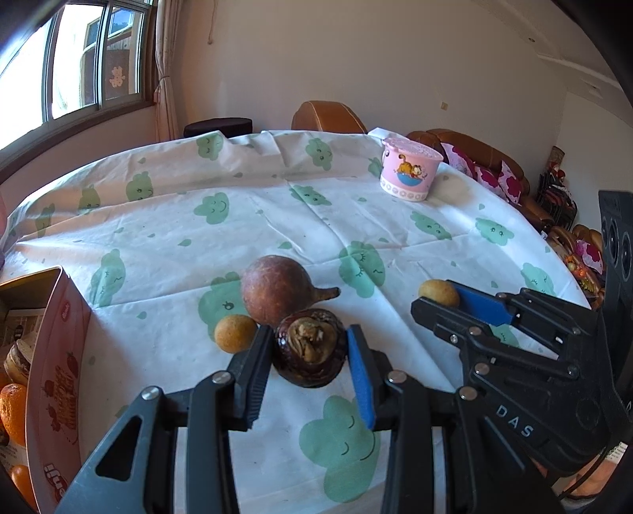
Query: What depth does the camera see the spot at column 270, row 218 at in inches?
Result: 10
Query: I'd like the distance from the camera to the spot at column 409, row 240. (Unit: inches)
Result: 10
Query: What's the distance to the spot at column 470, row 299 from the camera position in inches?
Result: 5
